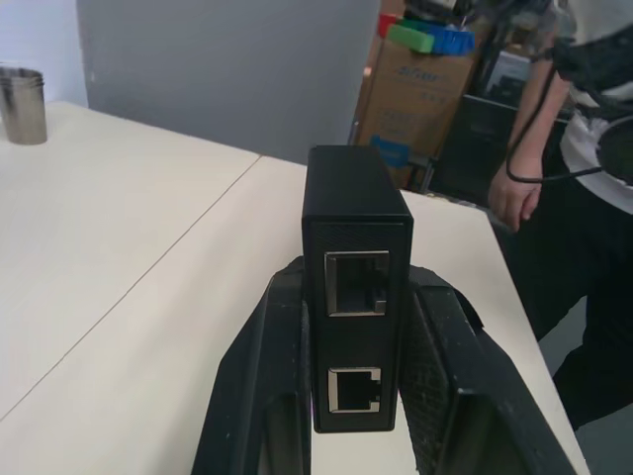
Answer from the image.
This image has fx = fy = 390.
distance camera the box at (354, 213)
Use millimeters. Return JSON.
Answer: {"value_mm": 71}
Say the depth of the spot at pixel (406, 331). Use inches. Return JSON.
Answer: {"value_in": 3.1}
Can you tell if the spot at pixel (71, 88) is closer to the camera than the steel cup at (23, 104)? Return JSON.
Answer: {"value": false}
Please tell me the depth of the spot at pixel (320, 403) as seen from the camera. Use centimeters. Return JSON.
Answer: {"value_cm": 8.4}
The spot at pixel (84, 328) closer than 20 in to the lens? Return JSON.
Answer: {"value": true}
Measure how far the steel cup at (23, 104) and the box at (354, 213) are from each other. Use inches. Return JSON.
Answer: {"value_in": 26.9}
